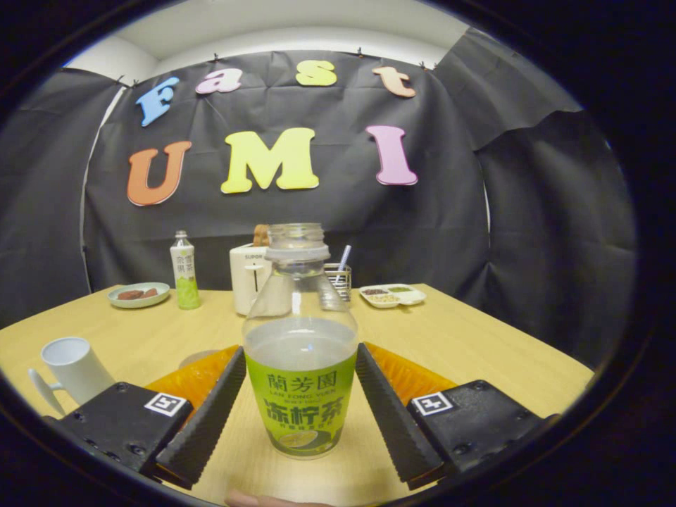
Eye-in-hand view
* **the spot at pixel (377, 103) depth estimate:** 77.0 centimetres
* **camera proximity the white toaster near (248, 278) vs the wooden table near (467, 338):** The wooden table
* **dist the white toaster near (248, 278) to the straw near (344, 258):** 26.3 centimetres
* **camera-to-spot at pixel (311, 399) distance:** 8.9 centimetres
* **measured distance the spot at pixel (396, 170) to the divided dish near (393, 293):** 51.6 centimetres
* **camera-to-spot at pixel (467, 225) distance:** 79.2 centimetres
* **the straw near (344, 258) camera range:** 59.4 centimetres
